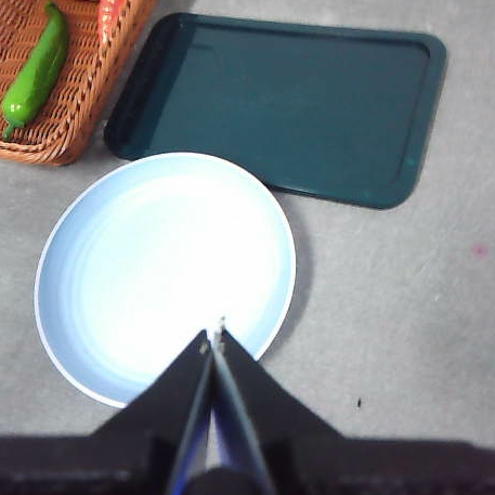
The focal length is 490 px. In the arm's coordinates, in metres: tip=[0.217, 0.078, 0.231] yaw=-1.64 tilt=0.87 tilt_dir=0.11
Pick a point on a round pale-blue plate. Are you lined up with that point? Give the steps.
Round pale-blue plate: pixel (76, 292)
Where the gripper would land, going straight down: (278, 448)
Offset right in the picture ≈ -0.155 m
Offset up in the picture ≈ 0.117 m
Picture right, in the arm's axes = (cos(yaw), sin(yaw)) = (cos(-1.64), sin(-1.64)) = (-0.069, -0.998)
Picture up, in the arm's axes = (-sin(yaw), cos(yaw)) = (0.998, -0.069)
Move = offset right · picture right + offset up · picture up = -0.155 · (-0.069, -0.998) + 0.117 · (0.998, -0.069) = (0.127, 0.147) m
New position = tip + move = (0.217, 0.078) + (0.127, 0.147) = (0.344, 0.225) m
Length of the move = √(0.127² + 0.147²) = 0.194 m
Lined up (within 0.02 m)? 0.194 ≥ 0.02, so no
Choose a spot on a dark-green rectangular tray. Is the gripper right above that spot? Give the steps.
Dark-green rectangular tray: pixel (357, 99)
Where the gripper would land, going straight down: (278, 448)
Offset right in the picture ≈ 0.079 m
Offset up in the picture ≈ 0.262 m
Picture right, in the arm's axes = (cos(yaw), sin(yaw)) = (cos(-1.64), sin(-1.64)) = (-0.069, -0.998)
Picture up, in the arm's axes = (-sin(yaw), cos(yaw)) = (0.998, -0.069)
Move = offset right · picture right + offset up · picture up = 0.079 · (-0.069, -0.998) + 0.262 · (0.998, -0.069) = (0.256, -0.097) m
New position = tip + move = (0.217, 0.078) + (0.256, -0.097) = (0.473, -0.019) m
Length of the move = √(0.256² + (-0.097)²) = 0.274 m
Lined up (within 0.02 m)? 0.274 ≥ 0.02, so no
